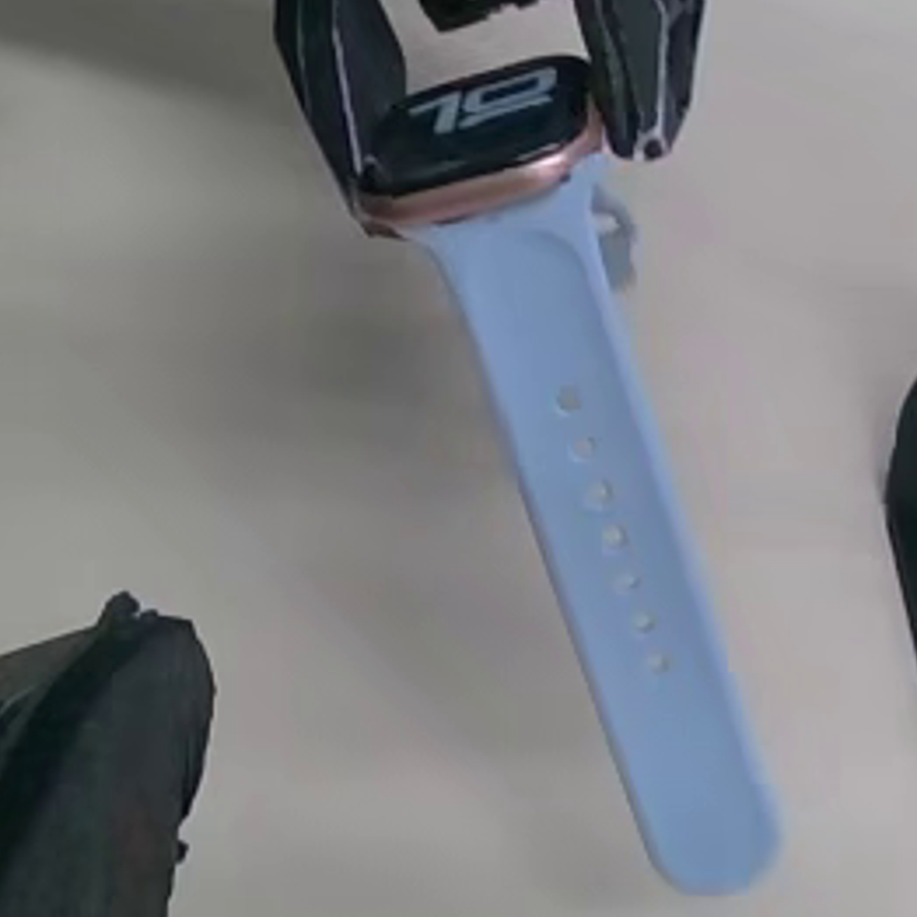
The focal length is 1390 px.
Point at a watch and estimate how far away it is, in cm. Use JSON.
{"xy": [484, 169], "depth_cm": 18.5}
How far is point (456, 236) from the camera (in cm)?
18.6
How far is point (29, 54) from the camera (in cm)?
30.9
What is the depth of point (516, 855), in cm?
23.0
